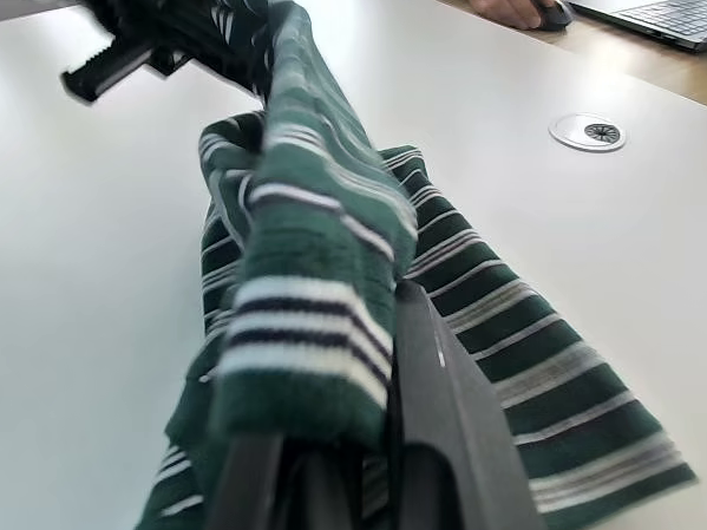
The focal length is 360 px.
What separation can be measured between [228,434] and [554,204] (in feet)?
0.867

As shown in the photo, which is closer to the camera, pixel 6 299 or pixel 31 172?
pixel 6 299

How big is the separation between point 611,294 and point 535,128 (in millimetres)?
182

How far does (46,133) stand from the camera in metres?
0.373

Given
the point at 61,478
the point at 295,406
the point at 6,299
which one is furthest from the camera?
the point at 6,299

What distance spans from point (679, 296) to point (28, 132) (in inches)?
22.53

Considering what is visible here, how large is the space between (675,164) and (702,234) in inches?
3.11

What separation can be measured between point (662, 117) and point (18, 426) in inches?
19.97

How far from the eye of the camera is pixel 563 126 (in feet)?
1.030

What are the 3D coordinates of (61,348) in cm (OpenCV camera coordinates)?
(-16.3, 4.7, 20.3)

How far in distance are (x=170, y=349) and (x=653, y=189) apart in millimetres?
338

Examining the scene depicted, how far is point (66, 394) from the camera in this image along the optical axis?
185 mm

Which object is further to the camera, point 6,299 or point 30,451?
point 6,299

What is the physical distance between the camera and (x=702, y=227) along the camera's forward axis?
0.749 feet

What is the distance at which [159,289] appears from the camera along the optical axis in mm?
227

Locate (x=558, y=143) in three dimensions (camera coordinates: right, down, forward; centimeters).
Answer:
(17.2, -10.2, 30.0)

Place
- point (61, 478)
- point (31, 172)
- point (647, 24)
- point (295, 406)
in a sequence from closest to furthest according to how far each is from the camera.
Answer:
point (295, 406) < point (61, 478) < point (31, 172) < point (647, 24)

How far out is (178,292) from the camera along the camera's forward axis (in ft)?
0.735

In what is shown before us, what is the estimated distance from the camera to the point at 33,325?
21.5cm

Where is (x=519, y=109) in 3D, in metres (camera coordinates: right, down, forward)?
(0.158, -0.148, 0.342)

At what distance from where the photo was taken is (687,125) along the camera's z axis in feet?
0.999

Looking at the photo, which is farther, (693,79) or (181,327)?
(693,79)

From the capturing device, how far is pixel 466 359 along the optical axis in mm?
62
